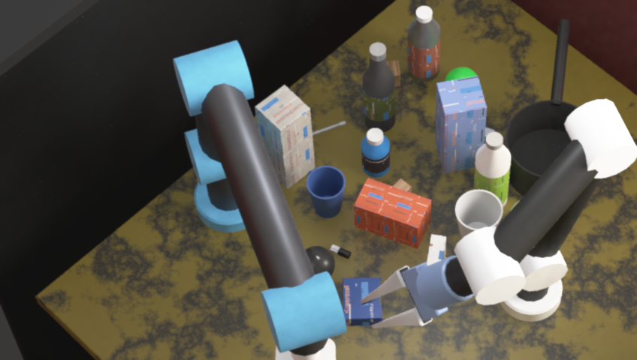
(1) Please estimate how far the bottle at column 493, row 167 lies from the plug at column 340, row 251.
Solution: 0.32 m.
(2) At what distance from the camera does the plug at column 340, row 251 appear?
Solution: 3.31 m.
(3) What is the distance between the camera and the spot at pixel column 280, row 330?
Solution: 2.76 m.
